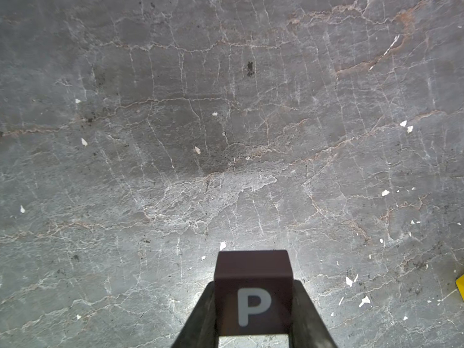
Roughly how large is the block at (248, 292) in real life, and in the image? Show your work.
Real size ≈ 2.9 cm
Edges: (214, 293), (292, 291)
Size in the image = sqrt((292 - 214)^2 + (293 - 291)^2) = 78 px
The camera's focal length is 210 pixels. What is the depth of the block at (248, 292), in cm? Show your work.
Distance from the camera = focal length * real size / size in the image = 210 * 2.9 / 78 = 7.8 cm
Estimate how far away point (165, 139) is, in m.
0.142
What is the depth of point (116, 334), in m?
0.154
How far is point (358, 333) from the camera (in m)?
0.184
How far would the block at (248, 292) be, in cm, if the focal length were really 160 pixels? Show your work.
Distance from the camera = focal length * real size / size in the image = 160 * 2.9 / 78 = 5.9 cm
